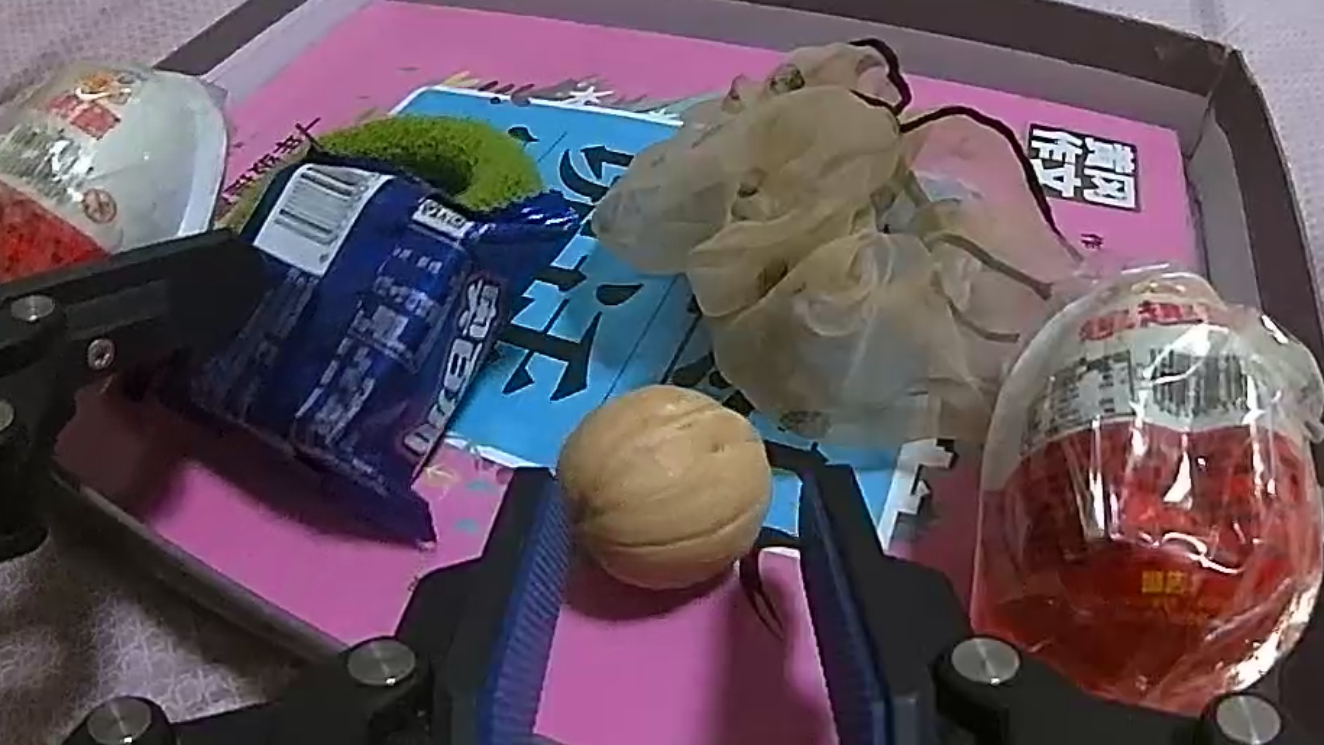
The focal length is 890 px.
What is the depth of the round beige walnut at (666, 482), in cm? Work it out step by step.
True span ~ 3.2 cm
Edge pixels: (640, 387), (697, 589)
Span in the image = sqrt((697 - 640)**2 + (589 - 387)**2) = 210 px
Distance = focal length * true span / span in the image = 890 * 3.2 / 210 = 13.6 cm
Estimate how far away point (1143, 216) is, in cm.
20.3
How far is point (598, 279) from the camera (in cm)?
19.2
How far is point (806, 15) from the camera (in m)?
0.262
